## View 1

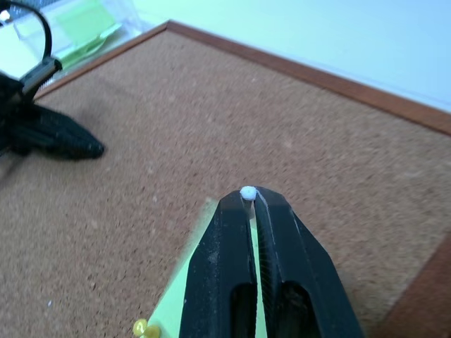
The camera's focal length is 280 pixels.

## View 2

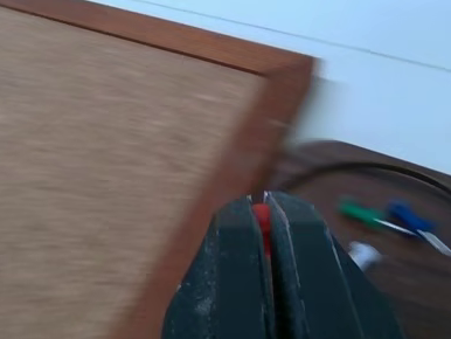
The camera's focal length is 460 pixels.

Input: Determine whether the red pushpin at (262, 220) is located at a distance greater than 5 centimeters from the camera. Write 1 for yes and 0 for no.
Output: 1
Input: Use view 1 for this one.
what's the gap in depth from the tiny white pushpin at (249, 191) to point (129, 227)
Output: 7.1 centimeters
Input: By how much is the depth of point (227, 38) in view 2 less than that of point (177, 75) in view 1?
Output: 6.2 centimeters
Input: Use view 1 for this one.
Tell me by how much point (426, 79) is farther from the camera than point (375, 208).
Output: 6.6 centimeters
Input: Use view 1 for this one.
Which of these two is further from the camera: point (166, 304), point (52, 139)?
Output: point (52, 139)
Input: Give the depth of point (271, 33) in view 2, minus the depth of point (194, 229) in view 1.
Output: 7.2 centimeters
